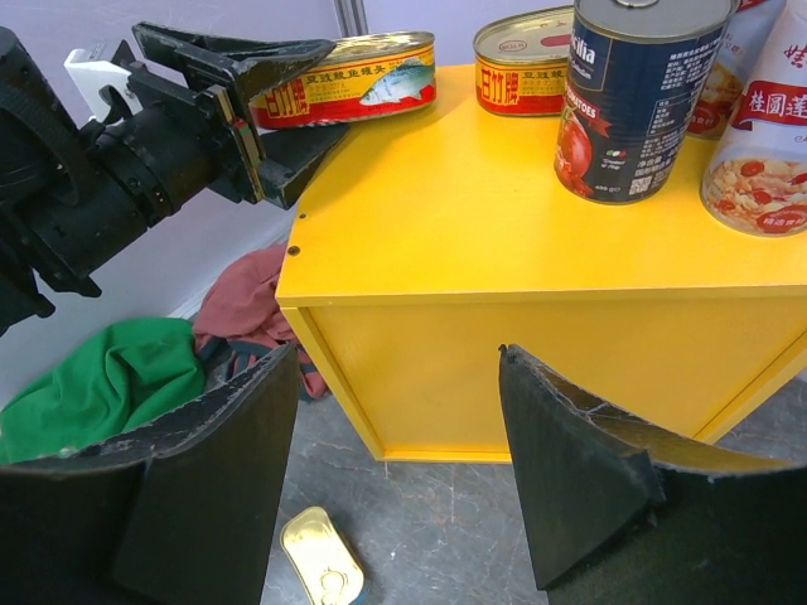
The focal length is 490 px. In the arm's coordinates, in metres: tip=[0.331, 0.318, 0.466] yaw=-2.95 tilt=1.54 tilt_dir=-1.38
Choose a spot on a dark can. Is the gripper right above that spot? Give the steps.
Dark can: pixel (643, 53)
Going straight down, the gripper lands at: (456, 580)
Error right in the image: about 0.117 m
Error up in the image: about 0.156 m
Image right, in the arm's axes = (cos(yaw), sin(yaw)) = (cos(-2.95), sin(-2.95)) = (-0.982, -0.190)
Image up, in the arm's axes = (-sin(yaw), cos(yaw)) = (0.190, -0.982)
Move = error right * image right + error up * image up = 0.117 * (-0.982, -0.190) + 0.156 * (0.190, -0.982) = (-0.085, -0.175) m
Target = tip + move = (0.331, 0.318) + (-0.085, -0.175) = (0.246, 0.143) m
Length of the move = sqrt((-0.085)^2 + (-0.175)^2) = 0.195 m
Lined up (within 0.02 m)? 0.195 >= 0.02, so no
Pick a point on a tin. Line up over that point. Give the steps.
Tin: pixel (380, 74)
Going straight down, the gripper lands at: (456, 580)
Error right in the image: about -0.018 m
Error up in the image: about 0.258 m
Image right, in the arm's axes = (cos(yaw), sin(yaw)) = (cos(-2.95), sin(-2.95)) = (-0.982, -0.190)
Image up, in the arm's axes = (-sin(yaw), cos(yaw)) = (0.190, -0.982)
Move = error right * image right + error up * image up = -0.018 * (-0.982, -0.190) + 0.258 * (0.190, -0.982) = (0.067, -0.250) m
Target = tip + move = (0.331, 0.318) + (0.067, -0.250) = (0.398, 0.068) m
Length of the move = sqrt(0.067^2 + (-0.250)^2) = 0.259 m
Lined up before moving (within 0.02 m)? 0.259 >= 0.02, so no
